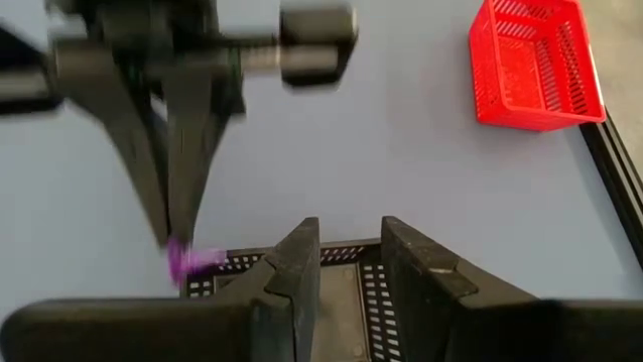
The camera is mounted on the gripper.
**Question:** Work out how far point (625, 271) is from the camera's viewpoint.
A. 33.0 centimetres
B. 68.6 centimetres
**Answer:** A

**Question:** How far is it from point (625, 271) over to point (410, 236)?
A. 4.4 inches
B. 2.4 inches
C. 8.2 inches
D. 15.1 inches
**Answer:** D

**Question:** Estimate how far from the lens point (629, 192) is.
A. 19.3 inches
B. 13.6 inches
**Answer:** B

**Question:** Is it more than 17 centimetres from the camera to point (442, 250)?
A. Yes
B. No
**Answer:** B

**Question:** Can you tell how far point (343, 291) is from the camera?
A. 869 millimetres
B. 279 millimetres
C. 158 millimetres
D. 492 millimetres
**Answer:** B

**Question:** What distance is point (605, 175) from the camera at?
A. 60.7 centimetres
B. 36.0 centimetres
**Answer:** B

